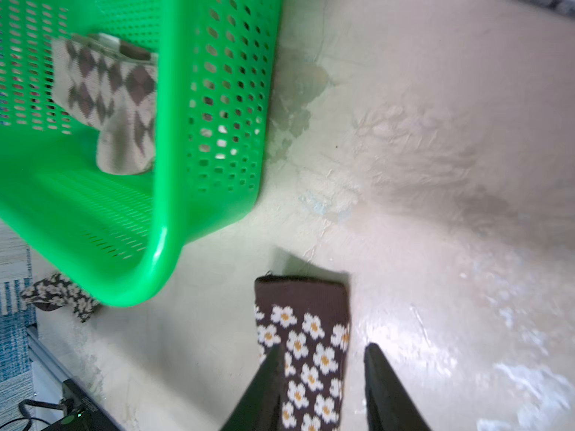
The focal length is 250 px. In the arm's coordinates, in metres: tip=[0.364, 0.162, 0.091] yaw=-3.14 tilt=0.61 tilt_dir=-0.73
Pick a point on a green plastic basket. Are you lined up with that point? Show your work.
Green plastic basket: pixel (112, 227)
Where the gripper would land, going straight down: (382, 293)
Gap right in the picture ≈ -0.186 m
Gap up in the picture ≈ 0.038 m
Picture right, in the arm's axes = (cos(yaw), sin(yaw)) = (cos(-3.14), sin(-3.14)) = (-1.000, -0.002)
Picture up, in the arm's axes = (-sin(yaw), cos(yaw)) = (0.002, -1.000)
Move = gap right × picture right + gap up × picture up = -0.186 × (-1.000, -0.002) + 0.038 × (0.002, -1.000) = (0.186, -0.038) m
Goal = tip + move = (0.364, 0.162) + (0.186, -0.038) = (0.550, 0.124) m
Length of the move = √(0.186² + (-0.038)²) = 0.190 m
Lined up (within 0.02 m)? 0.190 ≥ 0.02, so no
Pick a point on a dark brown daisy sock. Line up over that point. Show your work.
Dark brown daisy sock: pixel (300, 306)
Where the gripper would land, going straight down: (382, 293)
Gap right in the picture ≈ -0.062 m
Gap up in the picture ≈ -0.018 m
Picture right, in the arm's axes = (cos(yaw), sin(yaw)) = (cos(-3.14), sin(-3.14)) = (-1.000, -0.002)
Picture up, in the arm's axes = (-sin(yaw), cos(yaw)) = (0.002, -1.000)
Move = gap right × picture right + gap up × picture up = -0.062 × (-1.000, -0.002) + (-0.018) × (0.002, -1.000) = (0.062, 0.018) m
Goal = tip + move = (0.364, 0.162) + (0.062, 0.018) = (0.426, 0.180) m
Length of the move = √(0.062² + 0.018²) = 0.065 m
Lined up before moving (within 0.02 m)? 0.065 ≥ 0.02, so no
